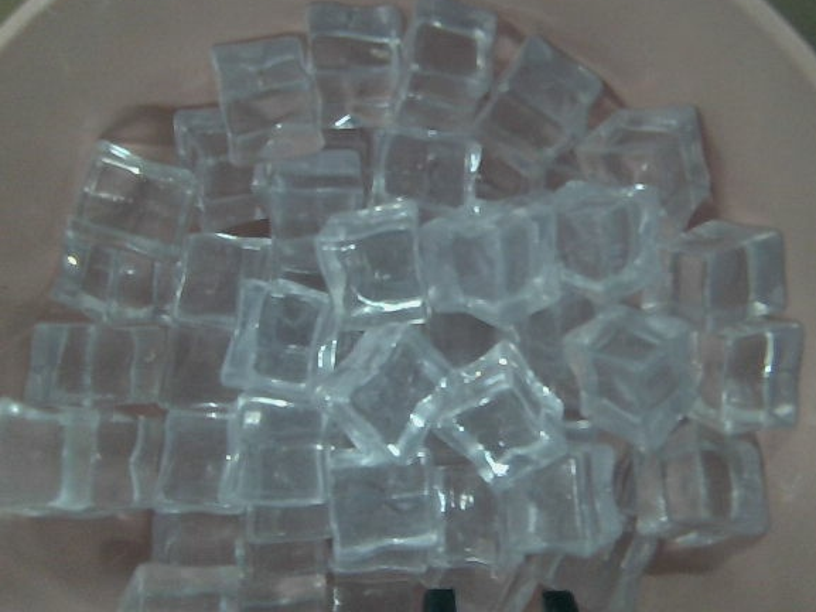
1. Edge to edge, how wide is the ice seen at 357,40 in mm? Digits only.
21
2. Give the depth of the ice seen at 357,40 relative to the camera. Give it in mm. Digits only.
152
